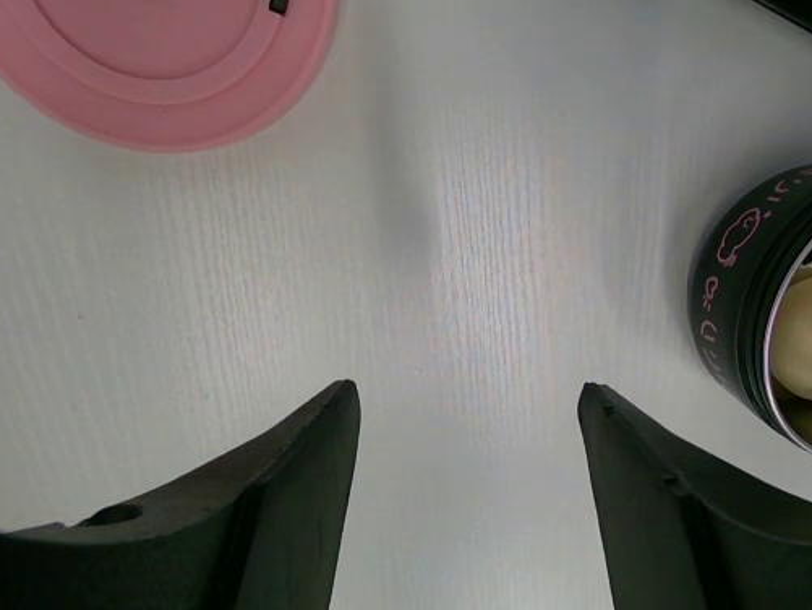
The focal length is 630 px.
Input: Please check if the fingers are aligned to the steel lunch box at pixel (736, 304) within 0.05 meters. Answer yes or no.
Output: no
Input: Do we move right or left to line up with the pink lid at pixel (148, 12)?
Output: left
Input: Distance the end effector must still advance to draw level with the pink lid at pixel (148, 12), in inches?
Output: ~5.1 inches
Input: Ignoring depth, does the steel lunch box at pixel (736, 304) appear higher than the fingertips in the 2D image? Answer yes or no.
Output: yes
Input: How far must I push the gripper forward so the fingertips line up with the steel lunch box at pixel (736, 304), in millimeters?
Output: ~85 millimeters
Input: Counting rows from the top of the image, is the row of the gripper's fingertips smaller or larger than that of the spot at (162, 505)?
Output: smaller
